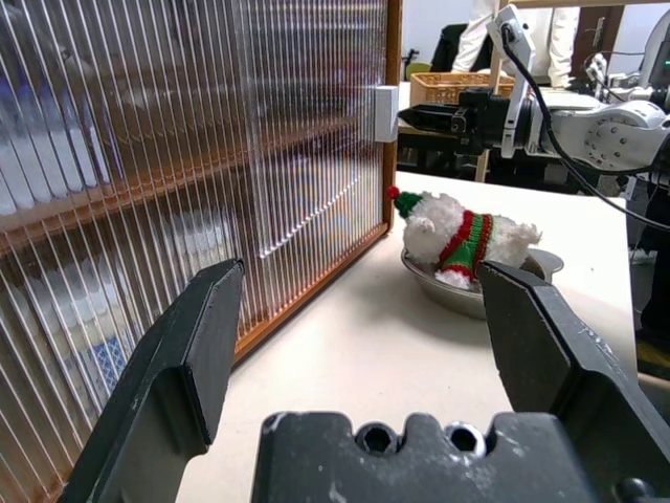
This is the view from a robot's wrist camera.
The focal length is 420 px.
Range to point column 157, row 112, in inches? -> Roughly 9.4in from the viewpoint.
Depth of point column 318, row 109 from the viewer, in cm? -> 36.7cm or so.
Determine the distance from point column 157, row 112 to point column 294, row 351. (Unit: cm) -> roughly 21.4cm
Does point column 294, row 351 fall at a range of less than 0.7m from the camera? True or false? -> true
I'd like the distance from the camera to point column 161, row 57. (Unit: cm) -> I'd estimate 23.2cm.
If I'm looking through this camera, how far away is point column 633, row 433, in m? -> Roughly 0.061m.
